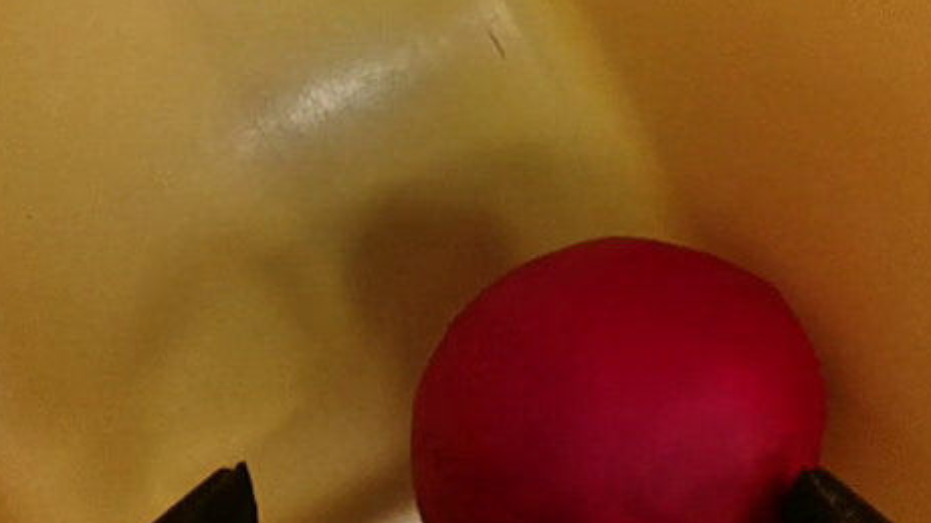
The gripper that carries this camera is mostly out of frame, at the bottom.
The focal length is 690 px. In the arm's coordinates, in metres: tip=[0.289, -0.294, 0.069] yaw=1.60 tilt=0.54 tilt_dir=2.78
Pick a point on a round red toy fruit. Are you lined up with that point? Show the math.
Round red toy fruit: pixel (618, 408)
Going straight down, the gripper lands at: (519, 512)
Gap right in the picture ≈ 0.013 m
Gap up in the picture ≈ 0.018 m
Picture right, in the arm's axes = (cos(yaw), sin(yaw)) = (cos(1.60), sin(1.60)) = (-0.029, 1.000)
Picture up, in the arm's axes = (-sin(yaw), cos(yaw)) = (-1.000, -0.029)
Move = gap right × picture right + gap up × picture up = 0.013 × (-0.029, 1.000) + 0.018 × (-1.000, -0.029) = (-0.018, 0.012) m
Target = tip + move = (0.289, -0.294) + (-0.018, 0.012) = (0.271, -0.282) m
Distance to move = √((-0.018)² + 0.012²) = 0.022 m
Lined up (within 0.02 m)? 0.022 ≥ 0.02, so no
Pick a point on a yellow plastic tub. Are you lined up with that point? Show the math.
Yellow plastic tub: pixel (309, 5)
Going straight down, the gripper lands at: (519, 512)
Gap right in the picture ≈ -0.035 m
Gap up in the picture ≈ 0.093 m
Picture right, in the arm's axes = (cos(yaw), sin(yaw)) = (cos(1.60), sin(1.60)) = (-0.029, 1.000)
Picture up, in the arm's axes = (-sin(yaw), cos(yaw)) = (-1.000, -0.029)
Move = gap right × picture right + gap up × picture up = -0.035 × (-0.029, 1.000) + 0.093 × (-1.000, -0.029) = (-0.092, -0.038) m
Target = tip + move = (0.289, -0.294) + (-0.092, -0.038) = (0.197, -0.332) m
Distance to move = √((-0.092)² + (-0.038)²) = 0.100 m
Lined up (within 0.02 m)? 0.100 ≥ 0.02, so no
